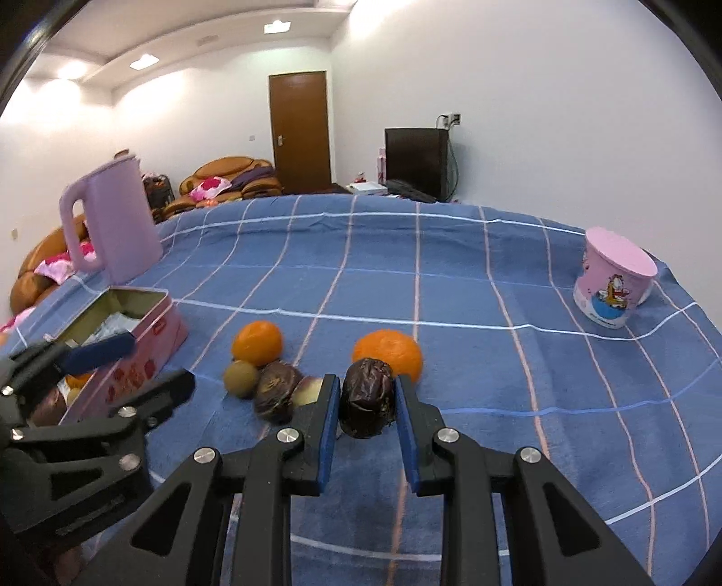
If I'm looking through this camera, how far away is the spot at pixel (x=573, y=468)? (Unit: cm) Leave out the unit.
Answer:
11.1
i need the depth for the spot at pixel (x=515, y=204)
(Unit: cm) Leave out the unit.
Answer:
109.9
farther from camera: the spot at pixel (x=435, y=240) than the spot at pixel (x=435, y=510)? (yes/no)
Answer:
Yes
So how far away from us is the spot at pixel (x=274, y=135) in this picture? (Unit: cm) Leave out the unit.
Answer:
339.8
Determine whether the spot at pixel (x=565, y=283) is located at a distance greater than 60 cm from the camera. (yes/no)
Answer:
No
